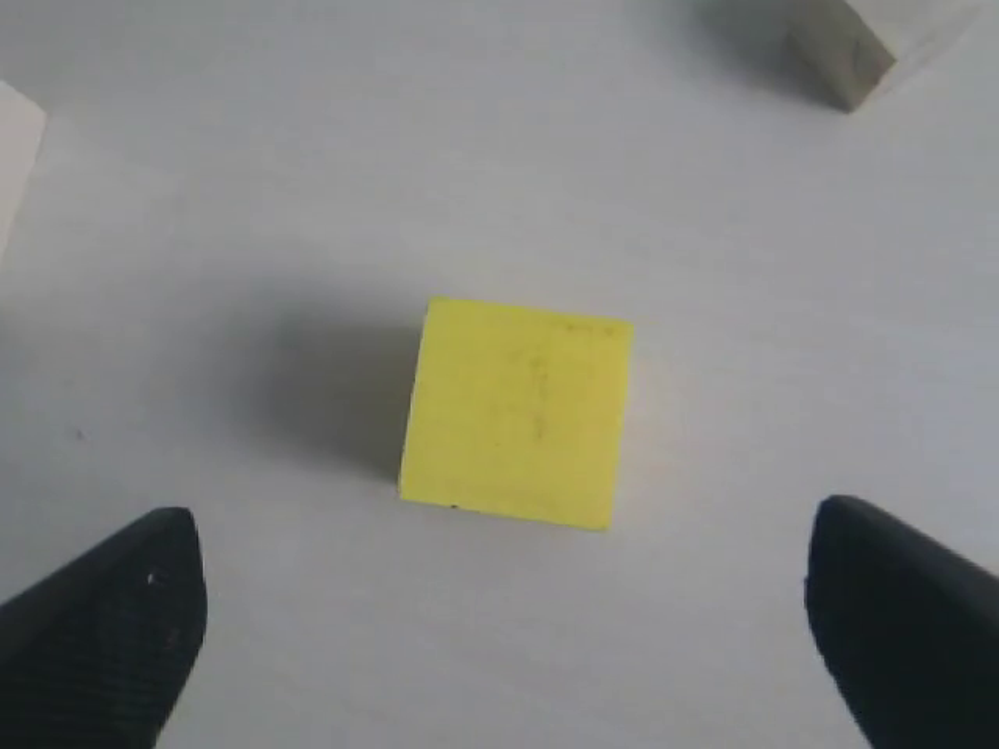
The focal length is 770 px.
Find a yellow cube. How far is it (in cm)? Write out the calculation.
Location: (522, 389)
Opposite edges: (412, 398), (620, 426)
Apparent span = √((620 - 412)² + (426 - 398)²) = 210 px
Real span ≈ 6.0 cm
Distance = focal length × real span / apparent span = 770 × 6.0 / 210 = 22.0 cm
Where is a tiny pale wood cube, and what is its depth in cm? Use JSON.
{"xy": [865, 46], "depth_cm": 26.1}
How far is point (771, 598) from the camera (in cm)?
26.3
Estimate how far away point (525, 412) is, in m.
0.221
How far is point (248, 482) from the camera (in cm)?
28.4
